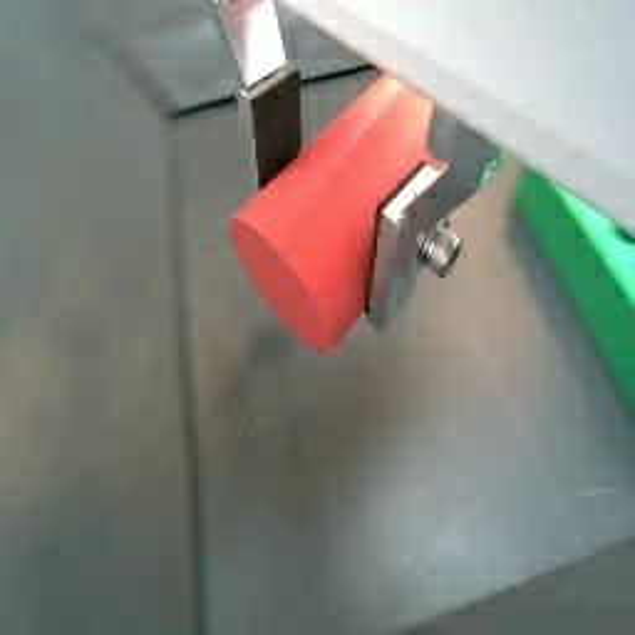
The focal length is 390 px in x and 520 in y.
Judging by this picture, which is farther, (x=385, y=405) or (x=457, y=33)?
(x=385, y=405)

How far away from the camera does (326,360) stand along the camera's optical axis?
0.33 m

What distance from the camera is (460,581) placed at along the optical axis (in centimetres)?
25.0

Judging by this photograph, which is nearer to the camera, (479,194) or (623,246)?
(623,246)

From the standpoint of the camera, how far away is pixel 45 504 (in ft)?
0.70

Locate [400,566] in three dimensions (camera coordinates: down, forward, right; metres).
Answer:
(0.125, 0.256, 0.060)

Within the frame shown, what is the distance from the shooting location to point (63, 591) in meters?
0.20

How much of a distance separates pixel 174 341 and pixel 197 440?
7.0 cm

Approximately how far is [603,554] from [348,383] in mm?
189

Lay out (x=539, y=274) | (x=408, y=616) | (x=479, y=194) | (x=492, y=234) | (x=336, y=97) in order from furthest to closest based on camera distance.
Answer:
(x=336, y=97) > (x=479, y=194) > (x=492, y=234) > (x=539, y=274) > (x=408, y=616)

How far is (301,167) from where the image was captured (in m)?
0.13

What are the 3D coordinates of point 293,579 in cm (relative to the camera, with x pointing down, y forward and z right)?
(13.1, 25.6, -1.1)

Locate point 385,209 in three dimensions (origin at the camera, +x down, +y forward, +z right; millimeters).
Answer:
(-22, 105, 21)

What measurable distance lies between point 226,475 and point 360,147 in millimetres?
222

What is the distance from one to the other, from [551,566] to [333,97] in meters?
0.45

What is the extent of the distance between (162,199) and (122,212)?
5.8 cm

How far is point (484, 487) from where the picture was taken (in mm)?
276

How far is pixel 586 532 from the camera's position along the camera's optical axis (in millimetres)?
259

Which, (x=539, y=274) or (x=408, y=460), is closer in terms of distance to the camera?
(x=408, y=460)

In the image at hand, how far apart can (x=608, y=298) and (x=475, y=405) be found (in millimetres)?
124

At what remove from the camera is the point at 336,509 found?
0.903 ft

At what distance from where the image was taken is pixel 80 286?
0.975 ft

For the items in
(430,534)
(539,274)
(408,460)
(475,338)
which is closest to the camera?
(430,534)
